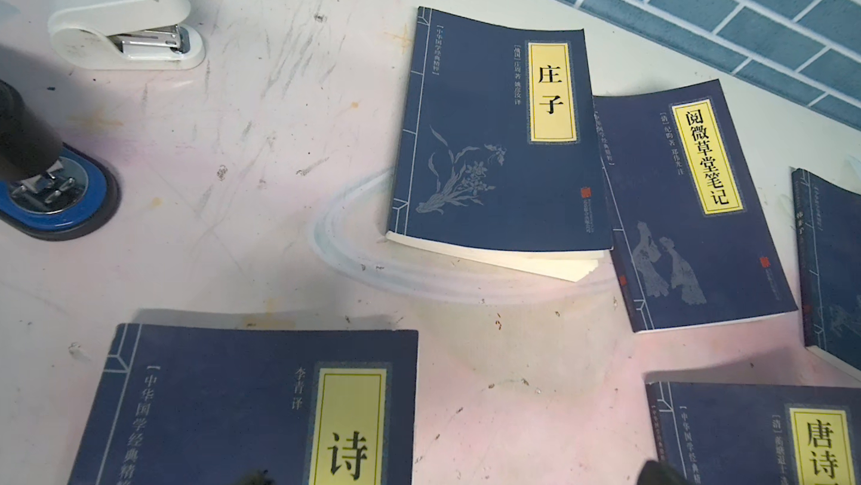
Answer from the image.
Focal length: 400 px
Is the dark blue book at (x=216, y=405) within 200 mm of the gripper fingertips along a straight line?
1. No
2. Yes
2.
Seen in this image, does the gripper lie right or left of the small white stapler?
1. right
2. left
1.
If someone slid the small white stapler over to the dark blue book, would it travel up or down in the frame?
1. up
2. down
2.
